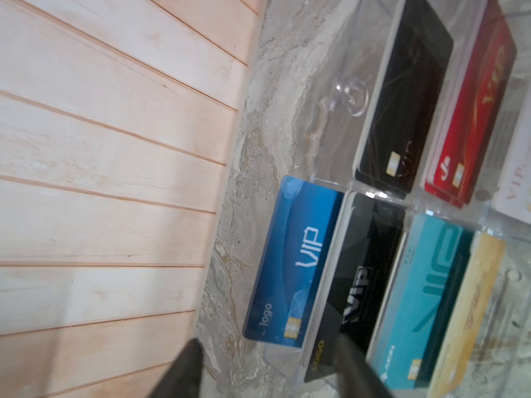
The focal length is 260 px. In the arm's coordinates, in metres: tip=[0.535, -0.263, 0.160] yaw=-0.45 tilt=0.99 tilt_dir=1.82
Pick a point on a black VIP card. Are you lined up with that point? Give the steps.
Black VIP card: pixel (356, 296)
Spot straight below the gripper: (332, 328)
Offset right in the picture ~ 0.005 m
Offset up in the picture ~ 0.013 m
Picture right, in the arm's axes = (cos(yaw), sin(yaw)) = (cos(-0.45), sin(-0.45)) = (0.900, -0.435)
Picture up, in the arm's axes = (-sin(yaw), cos(yaw)) = (0.435, 0.900)
Move = offset right * picture right + offset up * picture up = 0.005 * (0.900, -0.435) + 0.013 * (0.435, 0.900) = (0.010, 0.010) m
New position = tip + move = (0.535, -0.263) + (0.010, 0.010) = (0.545, -0.253) m
Distance to move = sqrt(0.010**2 + 0.010**2) = 0.014 m
Lined up (within 0.02 m)? 0.014 < 0.02, so yes
